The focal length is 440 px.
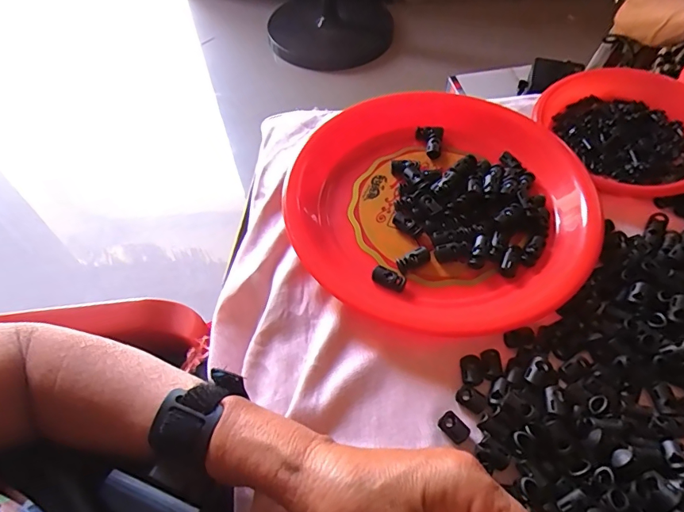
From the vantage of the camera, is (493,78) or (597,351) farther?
(493,78)

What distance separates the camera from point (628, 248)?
0.356 metres

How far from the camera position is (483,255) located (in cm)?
35.8

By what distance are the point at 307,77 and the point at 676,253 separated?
1.168 metres

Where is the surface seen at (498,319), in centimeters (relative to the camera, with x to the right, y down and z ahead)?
(11.4, 4.6, 32.1)

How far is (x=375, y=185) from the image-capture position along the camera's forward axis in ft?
1.342

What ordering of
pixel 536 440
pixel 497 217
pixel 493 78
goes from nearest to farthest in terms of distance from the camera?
pixel 536 440 → pixel 497 217 → pixel 493 78

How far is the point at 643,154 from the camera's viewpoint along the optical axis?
1.337 feet

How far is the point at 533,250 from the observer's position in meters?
0.360

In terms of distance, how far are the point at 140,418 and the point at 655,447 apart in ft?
1.023

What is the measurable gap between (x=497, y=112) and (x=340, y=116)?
0.154m

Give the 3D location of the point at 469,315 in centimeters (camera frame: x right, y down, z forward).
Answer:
(9.6, 4.5, 33.3)

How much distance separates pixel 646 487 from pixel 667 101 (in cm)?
37.4

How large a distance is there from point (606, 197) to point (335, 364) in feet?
0.916

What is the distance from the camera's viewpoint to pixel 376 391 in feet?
1.013

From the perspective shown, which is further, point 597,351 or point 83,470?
point 597,351

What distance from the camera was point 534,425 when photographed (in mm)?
280

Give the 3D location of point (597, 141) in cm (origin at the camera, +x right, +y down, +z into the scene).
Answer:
(24.5, -11.0, 42.3)

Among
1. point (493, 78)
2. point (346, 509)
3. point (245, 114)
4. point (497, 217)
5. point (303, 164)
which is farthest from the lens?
point (245, 114)

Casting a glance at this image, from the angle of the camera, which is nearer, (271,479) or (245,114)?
(271,479)

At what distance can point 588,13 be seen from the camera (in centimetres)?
144.2

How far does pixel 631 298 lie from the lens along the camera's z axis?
0.328 metres

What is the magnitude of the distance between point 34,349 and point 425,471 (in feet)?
0.803
